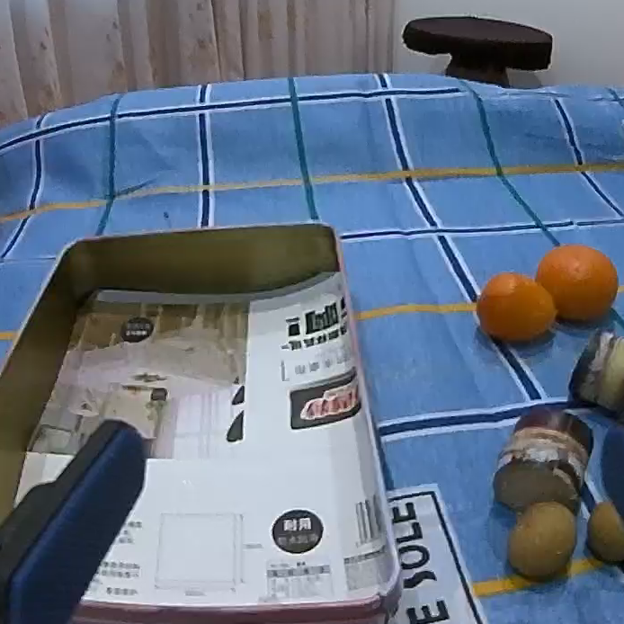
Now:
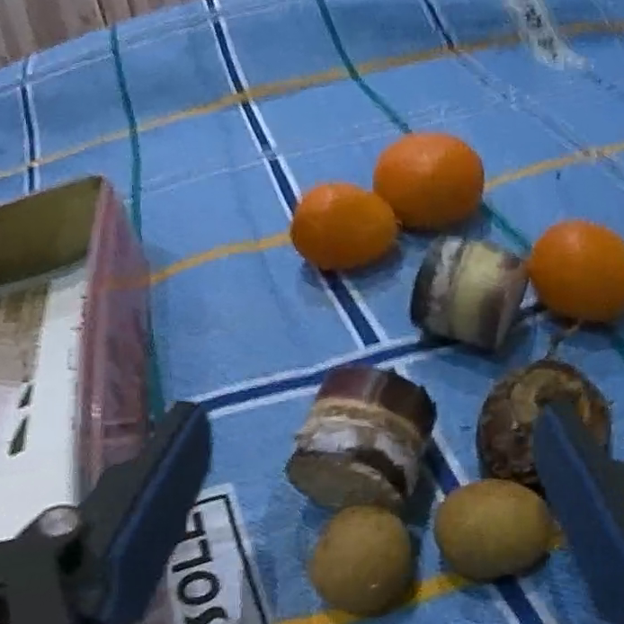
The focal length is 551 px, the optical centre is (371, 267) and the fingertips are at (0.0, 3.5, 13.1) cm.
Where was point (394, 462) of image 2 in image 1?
[576, 474]
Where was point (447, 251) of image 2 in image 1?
[604, 340]
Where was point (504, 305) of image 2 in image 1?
out of view
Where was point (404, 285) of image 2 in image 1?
[557, 359]
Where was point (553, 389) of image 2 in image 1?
out of view
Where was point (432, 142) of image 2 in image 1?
[581, 252]
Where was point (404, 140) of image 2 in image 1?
[557, 245]
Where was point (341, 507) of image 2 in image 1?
[529, 504]
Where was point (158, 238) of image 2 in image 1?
[352, 284]
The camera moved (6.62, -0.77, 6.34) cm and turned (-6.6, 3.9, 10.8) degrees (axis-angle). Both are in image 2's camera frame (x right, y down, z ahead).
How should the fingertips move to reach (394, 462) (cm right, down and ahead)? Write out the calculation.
In image 1: (576, 474)
Lens distortion: too large to triangulate
Depth ≈ 12.6 cm
Right of the camera ≈ 0.5 cm
Down from the camera ≈ 4.7 cm
Offset = (right, down, depth) − fingertips = (0.5, 4.7, 12.6) − (0.0, 3.5, 13.1) = (0.5, 1.2, -0.5) cm
Would closing now pinch that exact spot? maybe
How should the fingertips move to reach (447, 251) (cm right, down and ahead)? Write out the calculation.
In image 1: (604, 340)
Lens distortion: too large to triangulate
Depth ≈ 17.6 cm
Right of the camera = (x − centre x) × depth ÷ focal length = (447 − 371) × 17.6 ÷ 551 = 2.4 cm
Down from the camera = (y − centre y) × depth ÷ focal length = (251 − 267) × 17.6 ÷ 551 = -0.5 cm
Offset = (right, down, depth) − fingertips = (2.4, -0.5, 17.6) − (0.0, 3.5, 13.1) = (2.4, -4.0, 4.5) cm
Would closing now pinch that exact spot? no
